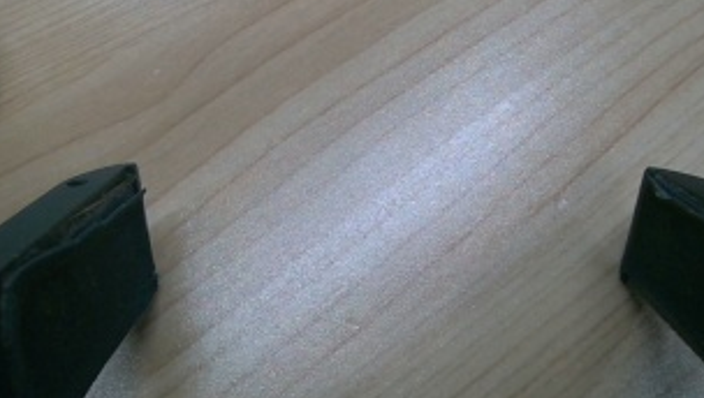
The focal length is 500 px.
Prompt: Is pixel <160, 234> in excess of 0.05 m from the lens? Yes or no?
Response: yes

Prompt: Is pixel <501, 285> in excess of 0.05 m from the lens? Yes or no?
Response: yes

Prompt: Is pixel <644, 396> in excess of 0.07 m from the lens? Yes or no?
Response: yes

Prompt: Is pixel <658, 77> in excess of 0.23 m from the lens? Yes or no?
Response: no

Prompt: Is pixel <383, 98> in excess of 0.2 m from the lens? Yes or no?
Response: no

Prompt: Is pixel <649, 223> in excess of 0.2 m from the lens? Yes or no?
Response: no

